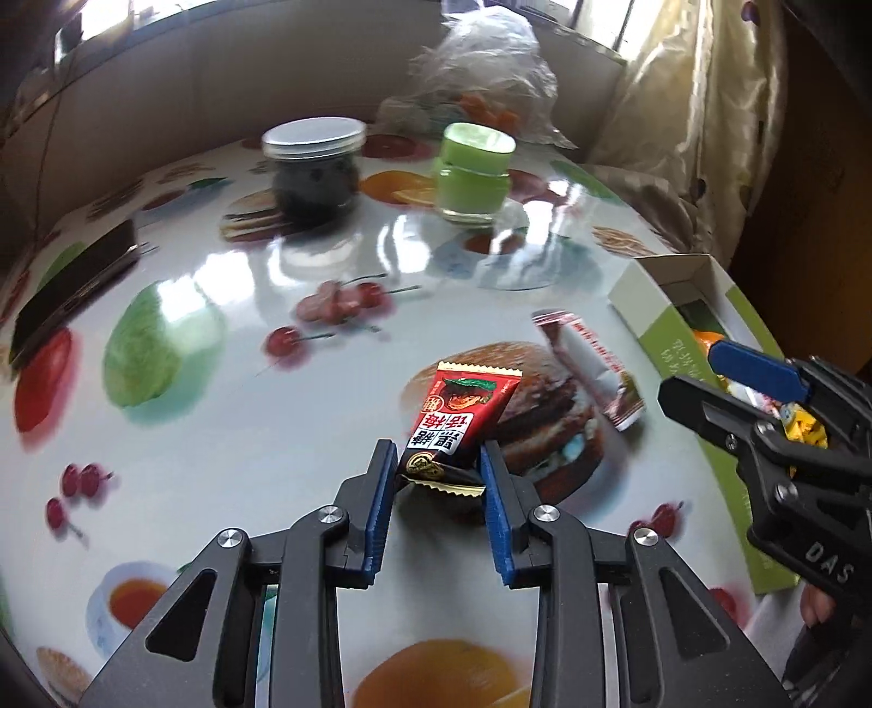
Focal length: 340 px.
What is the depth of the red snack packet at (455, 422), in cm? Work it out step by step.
Actual span ≈ 2.8 cm
Endpoints: (420, 411), (488, 433)
Span in the image = √((488 - 420)² + (433 - 411)²) = 71 px
Depth = focal length × actual span / span in the image = 340 × 2.8 / 71 = 13.4 cm
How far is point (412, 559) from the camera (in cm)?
10.8
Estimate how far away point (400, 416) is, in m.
0.139
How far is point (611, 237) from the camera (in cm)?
25.8
